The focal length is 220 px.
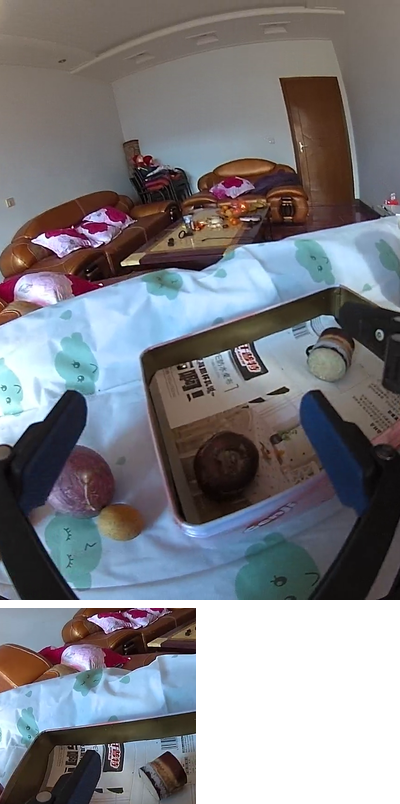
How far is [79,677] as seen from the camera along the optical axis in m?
0.317

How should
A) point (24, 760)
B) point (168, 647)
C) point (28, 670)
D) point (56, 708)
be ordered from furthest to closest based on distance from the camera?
1. point (168, 647)
2. point (28, 670)
3. point (56, 708)
4. point (24, 760)

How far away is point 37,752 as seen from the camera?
250mm

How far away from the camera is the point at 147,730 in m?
0.216

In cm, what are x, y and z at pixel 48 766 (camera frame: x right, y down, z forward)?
(-6.6, 7.4, 26.3)

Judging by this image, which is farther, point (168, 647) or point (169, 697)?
point (168, 647)

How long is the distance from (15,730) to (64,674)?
0.883 meters

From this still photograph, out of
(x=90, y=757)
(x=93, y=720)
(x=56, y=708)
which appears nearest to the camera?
(x=90, y=757)

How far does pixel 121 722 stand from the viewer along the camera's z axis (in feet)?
0.712

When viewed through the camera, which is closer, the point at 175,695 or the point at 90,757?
the point at 90,757

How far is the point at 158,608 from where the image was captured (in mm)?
2739

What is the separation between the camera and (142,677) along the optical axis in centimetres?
26.6

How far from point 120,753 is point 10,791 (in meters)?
0.128

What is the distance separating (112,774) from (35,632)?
8.411 ft

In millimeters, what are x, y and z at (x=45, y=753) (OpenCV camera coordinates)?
(-68, 58, 263)

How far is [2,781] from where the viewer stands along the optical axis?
27.4 cm

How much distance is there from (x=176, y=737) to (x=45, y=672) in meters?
1.122

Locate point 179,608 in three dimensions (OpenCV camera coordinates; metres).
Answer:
(1.194, -1.525, 2.928)

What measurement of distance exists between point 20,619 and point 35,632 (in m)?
0.257

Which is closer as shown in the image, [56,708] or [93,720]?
[93,720]

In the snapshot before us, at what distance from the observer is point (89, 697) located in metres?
0.286

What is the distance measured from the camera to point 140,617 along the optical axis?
8.133 ft

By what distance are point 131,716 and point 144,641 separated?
2126mm
